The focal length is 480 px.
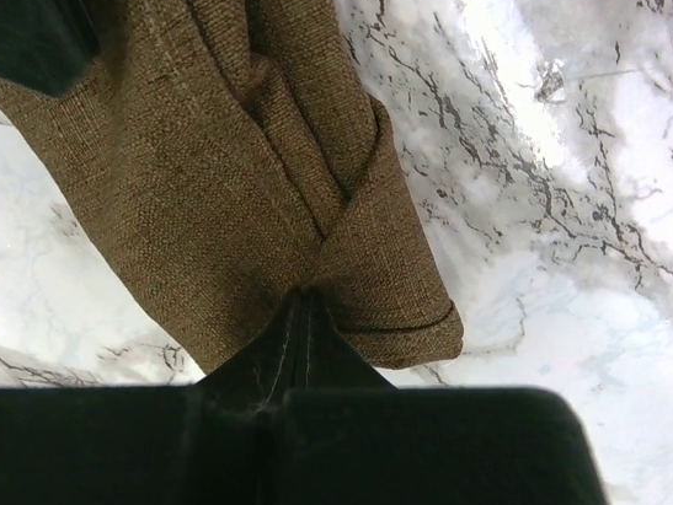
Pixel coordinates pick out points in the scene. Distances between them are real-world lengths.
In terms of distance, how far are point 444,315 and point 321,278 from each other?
3.7 cm

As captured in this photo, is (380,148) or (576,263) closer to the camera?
(380,148)

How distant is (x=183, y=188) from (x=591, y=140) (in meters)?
0.11

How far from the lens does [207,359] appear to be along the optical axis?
14.8 centimetres

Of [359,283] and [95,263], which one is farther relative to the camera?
[95,263]

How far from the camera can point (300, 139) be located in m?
0.12

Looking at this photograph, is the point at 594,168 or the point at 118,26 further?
the point at 594,168

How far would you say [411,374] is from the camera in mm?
177

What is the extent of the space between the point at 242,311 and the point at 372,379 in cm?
6.8

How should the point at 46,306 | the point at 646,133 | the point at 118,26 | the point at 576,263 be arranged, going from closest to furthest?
1. the point at 118,26
2. the point at 646,133
3. the point at 576,263
4. the point at 46,306

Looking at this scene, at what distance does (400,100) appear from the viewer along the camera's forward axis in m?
0.12

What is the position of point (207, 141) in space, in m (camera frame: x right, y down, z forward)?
(-0.031, -0.027, 0.115)

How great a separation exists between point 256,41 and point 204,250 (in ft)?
0.18

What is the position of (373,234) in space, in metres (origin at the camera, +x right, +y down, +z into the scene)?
(0.010, -0.005, 0.128)

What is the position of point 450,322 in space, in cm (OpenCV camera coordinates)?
(3.3, 2.0, 14.0)

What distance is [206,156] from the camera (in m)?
0.12

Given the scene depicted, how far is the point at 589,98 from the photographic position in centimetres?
12.1

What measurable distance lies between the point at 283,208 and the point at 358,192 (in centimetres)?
2.0

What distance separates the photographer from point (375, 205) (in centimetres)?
12.5

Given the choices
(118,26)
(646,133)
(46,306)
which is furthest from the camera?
(46,306)

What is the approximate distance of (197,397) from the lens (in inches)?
1.57

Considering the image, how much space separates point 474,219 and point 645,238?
50 mm

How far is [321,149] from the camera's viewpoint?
123 millimetres
